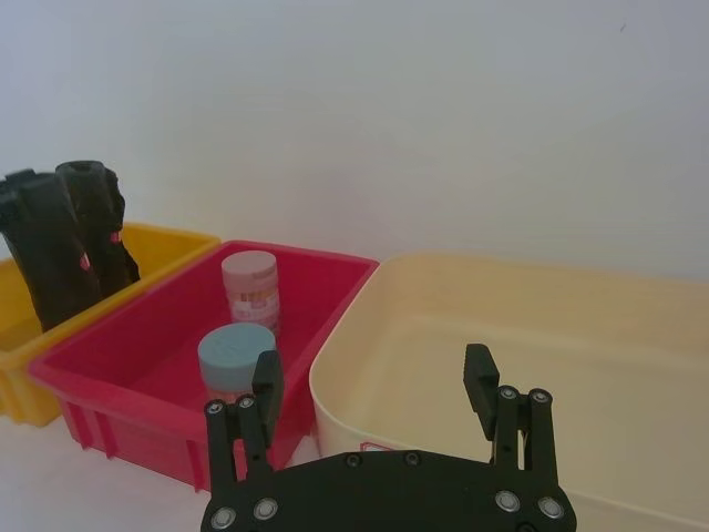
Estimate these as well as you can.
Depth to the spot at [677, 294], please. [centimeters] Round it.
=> 38
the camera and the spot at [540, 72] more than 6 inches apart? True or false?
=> True
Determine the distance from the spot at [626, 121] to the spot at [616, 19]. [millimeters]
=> 87
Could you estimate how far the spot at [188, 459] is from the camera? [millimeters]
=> 256
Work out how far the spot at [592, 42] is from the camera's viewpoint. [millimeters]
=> 380
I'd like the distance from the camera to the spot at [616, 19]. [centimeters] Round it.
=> 37
